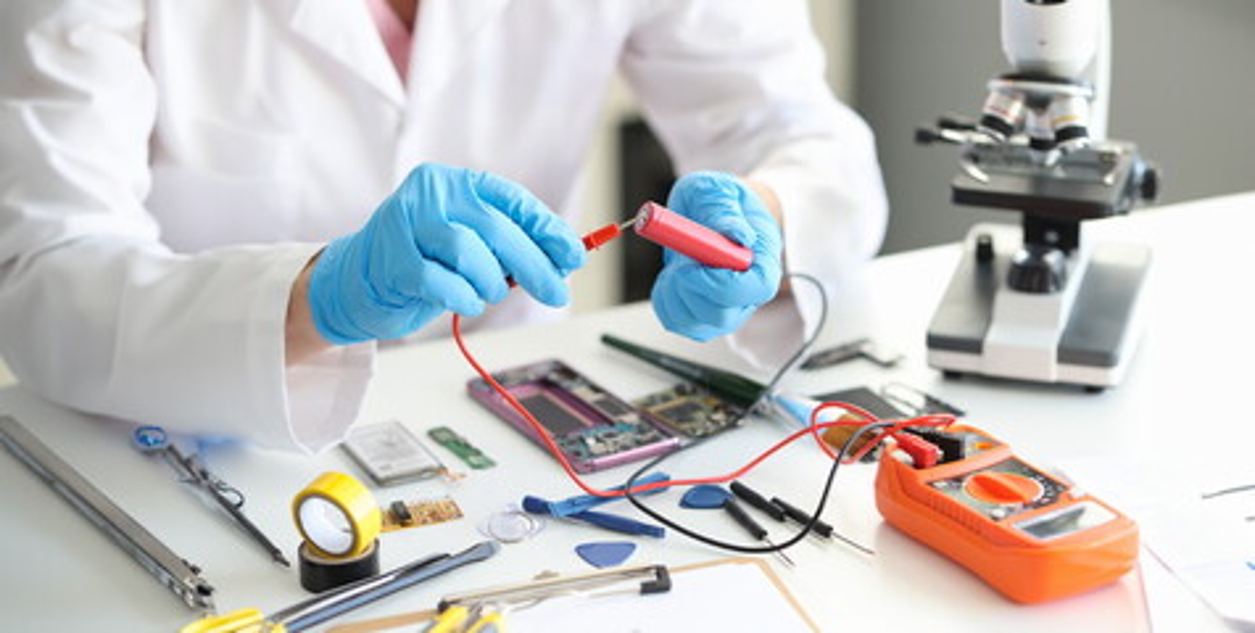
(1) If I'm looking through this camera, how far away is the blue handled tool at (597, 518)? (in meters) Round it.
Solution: Approximately 1.2 meters.
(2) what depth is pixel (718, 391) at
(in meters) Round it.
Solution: Approximately 1.3 meters.
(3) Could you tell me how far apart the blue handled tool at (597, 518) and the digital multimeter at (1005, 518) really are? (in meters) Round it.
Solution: Approximately 0.2 meters.
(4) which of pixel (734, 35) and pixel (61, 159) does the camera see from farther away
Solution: Pixel (734, 35).
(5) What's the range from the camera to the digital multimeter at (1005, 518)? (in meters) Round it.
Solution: Approximately 1.1 meters.
